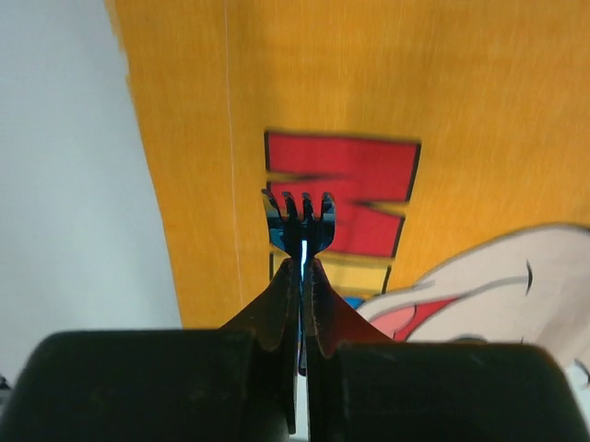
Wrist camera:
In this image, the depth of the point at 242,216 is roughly 20.7 centimeters.
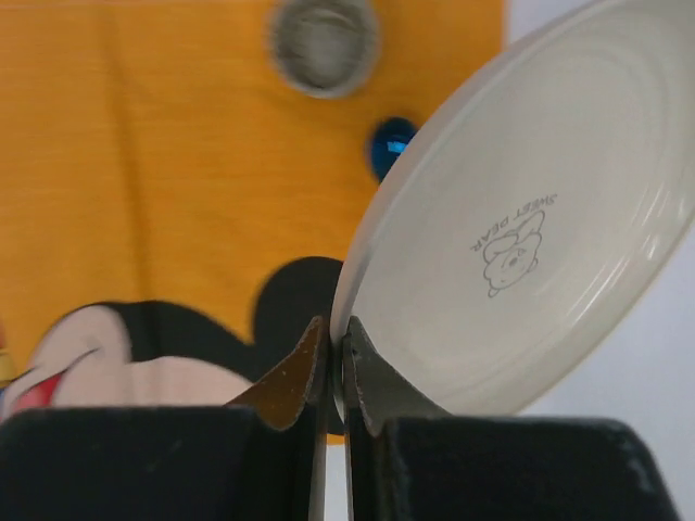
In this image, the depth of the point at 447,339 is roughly 19.5 centimeters.
